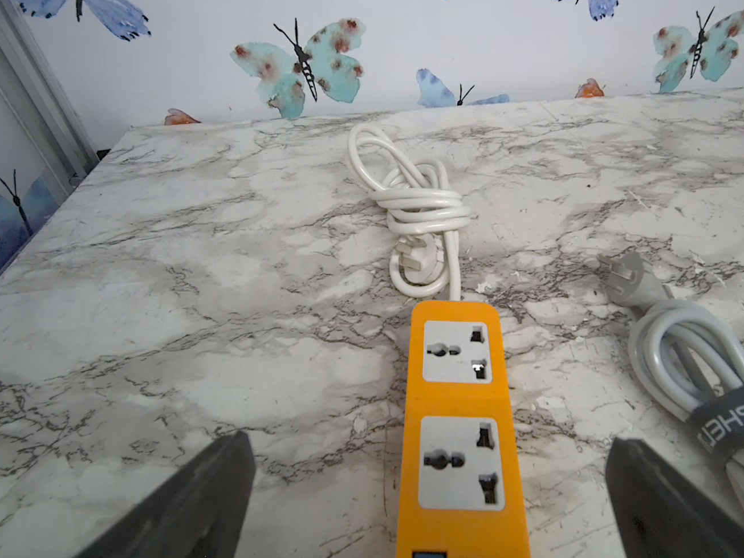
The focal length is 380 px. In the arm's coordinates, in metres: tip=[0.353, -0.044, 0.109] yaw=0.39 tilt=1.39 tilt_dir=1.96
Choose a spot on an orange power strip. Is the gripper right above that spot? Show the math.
Orange power strip: at (462, 423)
Spot straight below the gripper: (426, 554)
Error right in the image ≈ 0.017 m
Error up in the image ≈ 0.044 m
Image right, in the arm's axes = (cos(yaw), sin(yaw)) = (cos(0.39), sin(0.39)) = (0.925, 0.380)
Image up, in the arm's axes = (-sin(yaw), cos(yaw)) = (-0.380, 0.925)
Move = error right * image right + error up * image up = 0.017 * (0.925, 0.380) + 0.044 * (-0.380, 0.925) = (-0.001, 0.047) m
New position = tip + move = (0.353, -0.044) + (-0.001, 0.047) = (0.352, 0.003) m
Distance to move = sqrt((-0.001)^2 + 0.047^2) = 0.047 m
Lined up (within 0.02 m)? 0.047 >= 0.02, so no
